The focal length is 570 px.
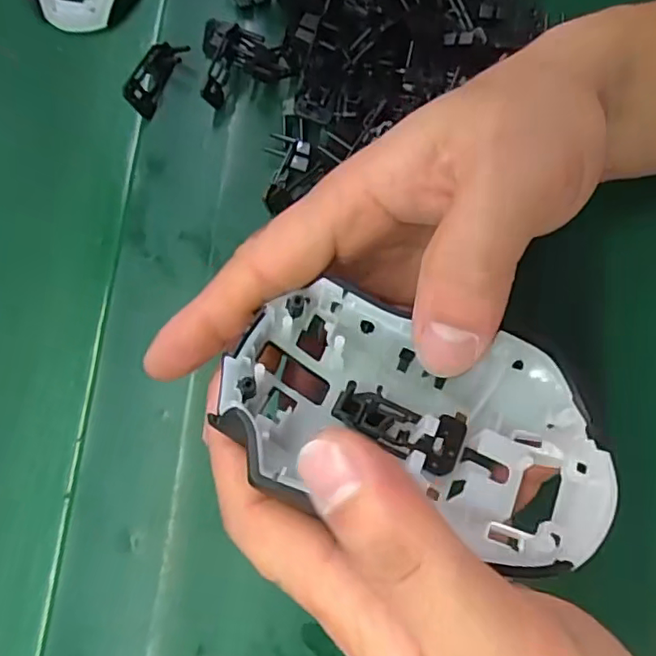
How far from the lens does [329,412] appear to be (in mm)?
192

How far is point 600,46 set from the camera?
208 mm

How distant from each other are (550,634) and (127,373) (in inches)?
9.00

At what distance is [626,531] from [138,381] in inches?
14.41

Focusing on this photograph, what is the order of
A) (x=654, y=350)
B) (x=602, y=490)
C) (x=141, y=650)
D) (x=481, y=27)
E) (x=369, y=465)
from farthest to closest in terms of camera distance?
(x=654, y=350) > (x=481, y=27) > (x=141, y=650) > (x=602, y=490) > (x=369, y=465)

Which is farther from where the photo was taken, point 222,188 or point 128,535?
point 222,188

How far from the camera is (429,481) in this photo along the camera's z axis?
0.606ft

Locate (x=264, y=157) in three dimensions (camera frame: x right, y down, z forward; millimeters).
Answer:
(-34, -92, 307)

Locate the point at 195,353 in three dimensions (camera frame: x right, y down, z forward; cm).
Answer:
(-4.3, 0.8, 18.6)

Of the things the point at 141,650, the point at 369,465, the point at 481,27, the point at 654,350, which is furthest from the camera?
the point at 654,350

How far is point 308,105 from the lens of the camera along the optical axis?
0.976 feet

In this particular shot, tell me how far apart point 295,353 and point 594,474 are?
0.099 meters

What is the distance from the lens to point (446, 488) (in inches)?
7.21

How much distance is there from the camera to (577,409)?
170 mm

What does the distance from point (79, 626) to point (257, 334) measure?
7.48 inches

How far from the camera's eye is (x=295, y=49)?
0.305m

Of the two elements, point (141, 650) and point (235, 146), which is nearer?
point (141, 650)

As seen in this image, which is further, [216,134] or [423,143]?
[216,134]

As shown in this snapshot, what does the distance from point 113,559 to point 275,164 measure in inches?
8.44

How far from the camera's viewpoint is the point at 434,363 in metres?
0.168

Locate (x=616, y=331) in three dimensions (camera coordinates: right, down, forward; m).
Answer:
(0.210, 0.003, 0.414)

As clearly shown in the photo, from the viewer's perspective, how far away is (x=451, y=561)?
0.405 feet

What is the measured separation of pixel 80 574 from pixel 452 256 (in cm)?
23.3
